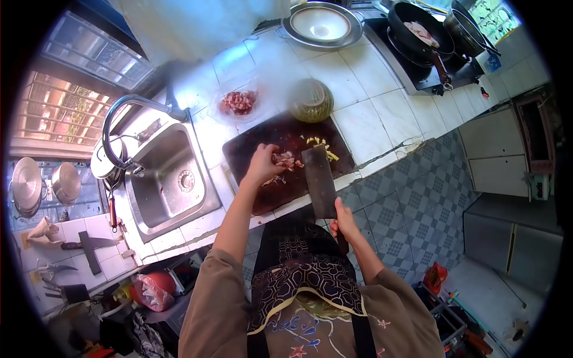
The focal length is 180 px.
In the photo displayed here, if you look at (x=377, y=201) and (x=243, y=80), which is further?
(x=377, y=201)

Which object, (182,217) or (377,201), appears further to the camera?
(377,201)

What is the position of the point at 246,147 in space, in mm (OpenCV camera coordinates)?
(-134, -112, 551)

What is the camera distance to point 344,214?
45.0 centimetres

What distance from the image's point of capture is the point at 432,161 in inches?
47.09

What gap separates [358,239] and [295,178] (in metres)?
0.251

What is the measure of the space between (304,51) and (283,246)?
28.28 inches

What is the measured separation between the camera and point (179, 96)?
1.915 feet

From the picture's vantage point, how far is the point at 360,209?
1286 mm

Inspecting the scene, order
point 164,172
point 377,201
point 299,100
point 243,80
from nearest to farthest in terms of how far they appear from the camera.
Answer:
point 299,100
point 243,80
point 164,172
point 377,201

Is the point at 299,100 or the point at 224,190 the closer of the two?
the point at 299,100

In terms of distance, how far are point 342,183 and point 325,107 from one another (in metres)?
0.241

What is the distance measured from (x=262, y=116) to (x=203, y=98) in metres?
0.260

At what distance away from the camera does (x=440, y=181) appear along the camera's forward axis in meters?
1.232

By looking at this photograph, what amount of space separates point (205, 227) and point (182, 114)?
0.415 meters

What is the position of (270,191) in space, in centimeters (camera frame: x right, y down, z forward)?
(-5.8, 2.3, 55.3)

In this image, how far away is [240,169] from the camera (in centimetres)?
56.0

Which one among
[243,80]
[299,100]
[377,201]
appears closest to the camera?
[299,100]

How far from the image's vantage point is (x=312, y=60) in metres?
0.550

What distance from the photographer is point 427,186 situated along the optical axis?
4.051 ft

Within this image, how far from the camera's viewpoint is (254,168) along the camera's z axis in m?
0.441

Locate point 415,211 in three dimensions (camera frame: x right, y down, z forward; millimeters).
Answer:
(1047, 227, 1255)

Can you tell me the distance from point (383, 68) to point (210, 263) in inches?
31.94
